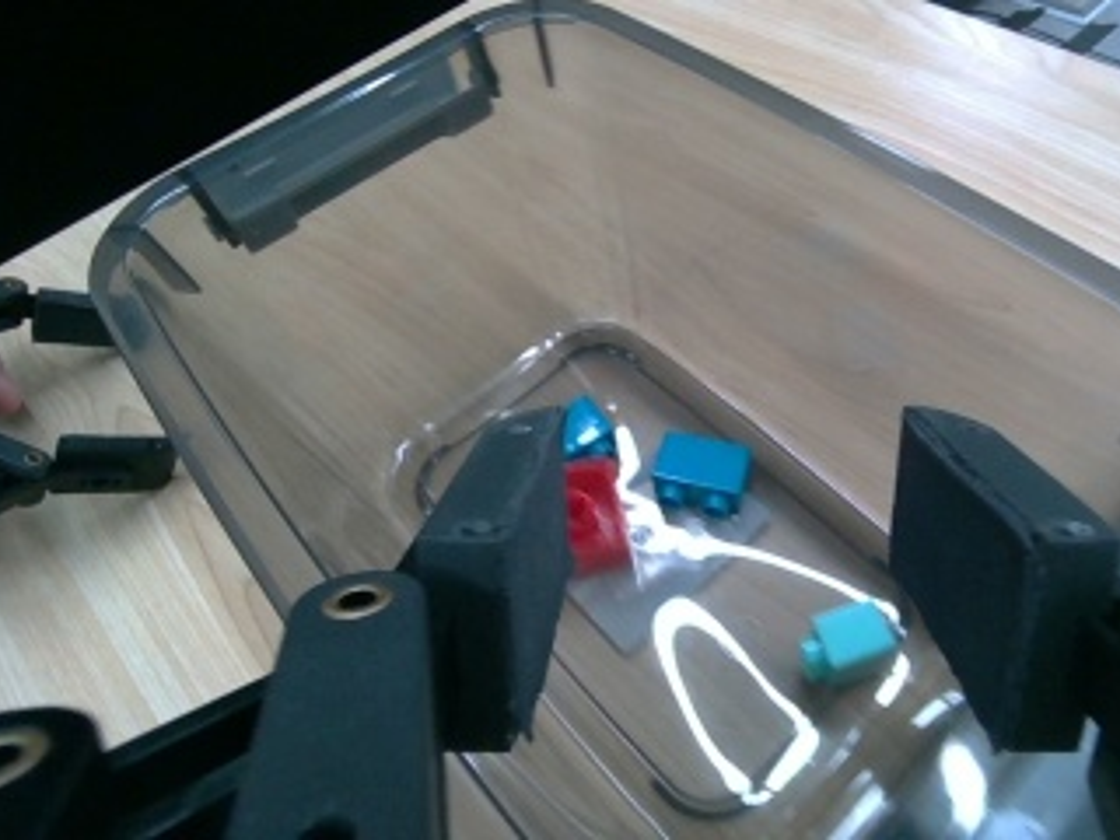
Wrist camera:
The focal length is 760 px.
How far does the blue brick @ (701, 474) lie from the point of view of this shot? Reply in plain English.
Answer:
The camera sees the blue brick @ (701, 474) at a depth of 0.262 m.
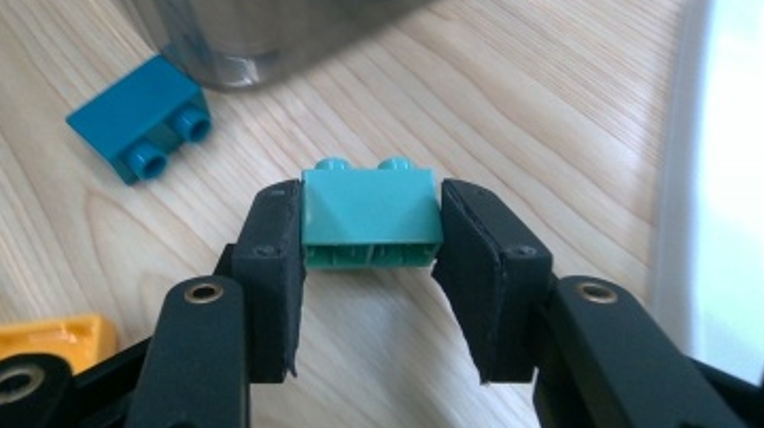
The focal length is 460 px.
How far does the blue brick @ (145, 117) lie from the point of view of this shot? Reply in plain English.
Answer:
The camera sees the blue brick @ (145, 117) at a depth of 0.121 m.
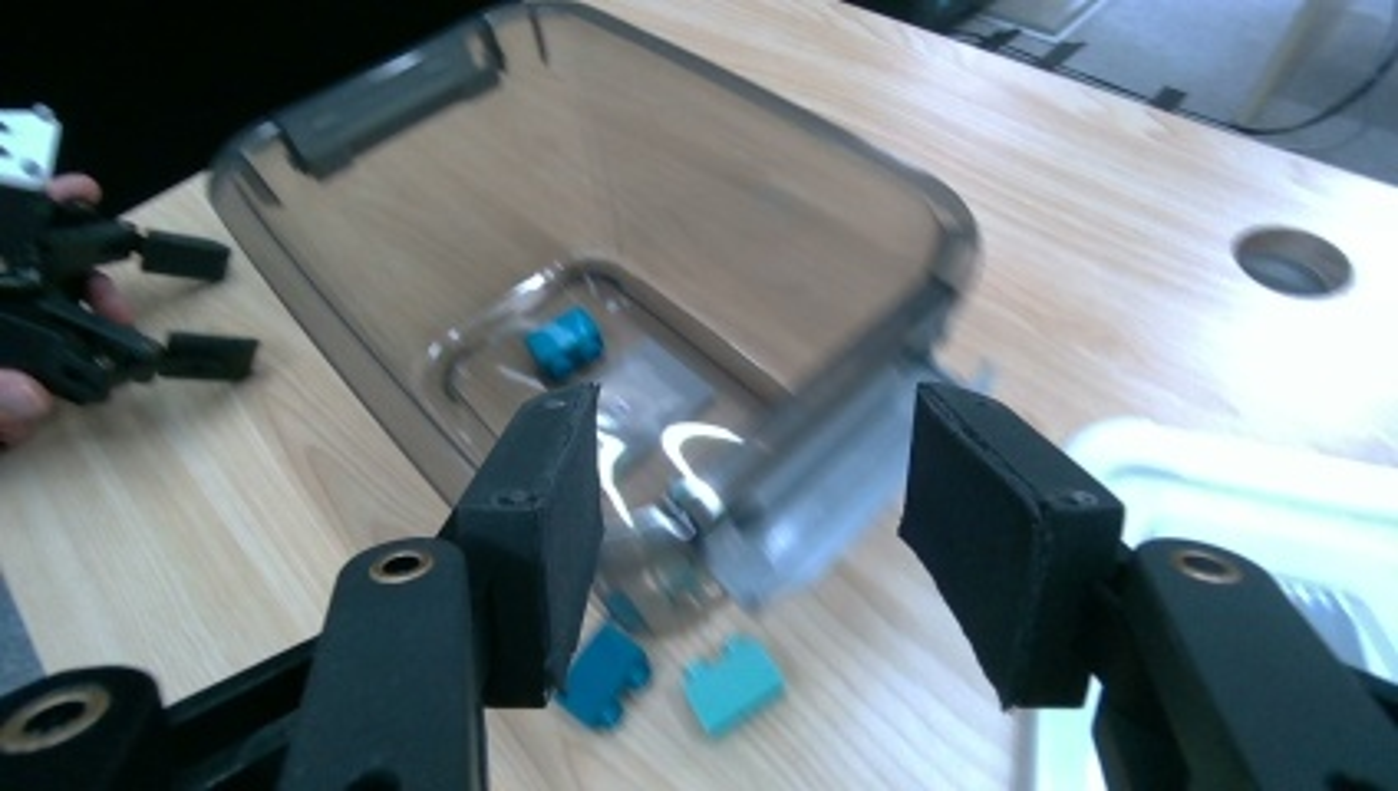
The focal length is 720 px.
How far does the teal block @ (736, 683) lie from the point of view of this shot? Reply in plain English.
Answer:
The camera sees the teal block @ (736, 683) at a depth of 0.242 m.
